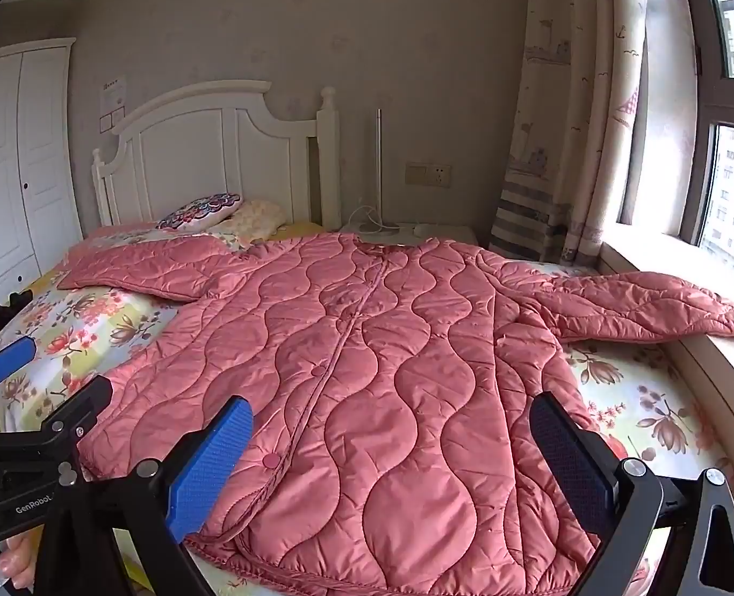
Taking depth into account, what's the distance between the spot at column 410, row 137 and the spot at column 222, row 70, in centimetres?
94.2 centimetres.
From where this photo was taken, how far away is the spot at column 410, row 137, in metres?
1.214 metres.
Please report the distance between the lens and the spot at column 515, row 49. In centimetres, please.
94.9 centimetres.
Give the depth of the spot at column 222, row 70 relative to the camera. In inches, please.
45.5 inches.
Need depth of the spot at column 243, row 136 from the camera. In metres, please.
1.277 metres.
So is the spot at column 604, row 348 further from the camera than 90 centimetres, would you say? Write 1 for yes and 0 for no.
0
